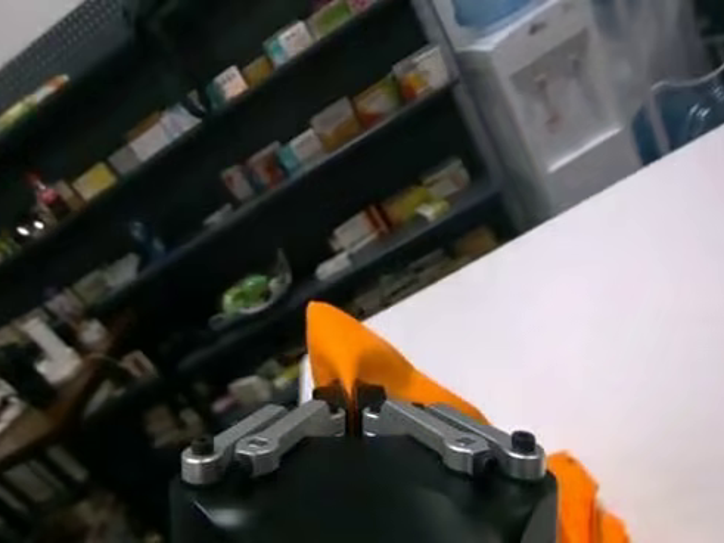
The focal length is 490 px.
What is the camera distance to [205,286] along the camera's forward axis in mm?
1957

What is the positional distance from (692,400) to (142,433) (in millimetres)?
2353

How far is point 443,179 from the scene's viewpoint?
1.783 m

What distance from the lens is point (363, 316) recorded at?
195.4 centimetres

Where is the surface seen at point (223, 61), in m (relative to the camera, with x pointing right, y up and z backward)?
(-0.475, 0.717, -1.623)

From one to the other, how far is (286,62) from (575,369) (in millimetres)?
1279

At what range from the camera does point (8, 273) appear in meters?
1.858

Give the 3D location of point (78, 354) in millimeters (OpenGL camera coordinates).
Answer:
(-943, -277, -1533)

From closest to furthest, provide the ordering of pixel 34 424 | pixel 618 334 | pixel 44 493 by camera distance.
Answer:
pixel 618 334
pixel 34 424
pixel 44 493

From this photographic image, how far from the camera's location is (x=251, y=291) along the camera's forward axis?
5.686ft

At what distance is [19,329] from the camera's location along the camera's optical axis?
194.3 centimetres

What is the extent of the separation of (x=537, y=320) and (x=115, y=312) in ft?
5.984

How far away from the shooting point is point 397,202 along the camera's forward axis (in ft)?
5.996

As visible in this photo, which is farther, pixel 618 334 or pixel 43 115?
pixel 43 115

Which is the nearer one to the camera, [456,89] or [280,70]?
[280,70]

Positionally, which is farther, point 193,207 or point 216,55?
point 193,207

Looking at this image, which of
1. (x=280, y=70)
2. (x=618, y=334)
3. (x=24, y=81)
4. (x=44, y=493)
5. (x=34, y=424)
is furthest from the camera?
(x=44, y=493)

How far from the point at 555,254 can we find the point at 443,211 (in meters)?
1.084

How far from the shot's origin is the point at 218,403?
2033mm

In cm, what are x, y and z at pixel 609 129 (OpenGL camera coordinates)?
(75.6, 43.6, -154.3)

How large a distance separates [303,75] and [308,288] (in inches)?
29.74

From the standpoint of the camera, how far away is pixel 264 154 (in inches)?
68.34

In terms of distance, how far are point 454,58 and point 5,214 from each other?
175.0 cm
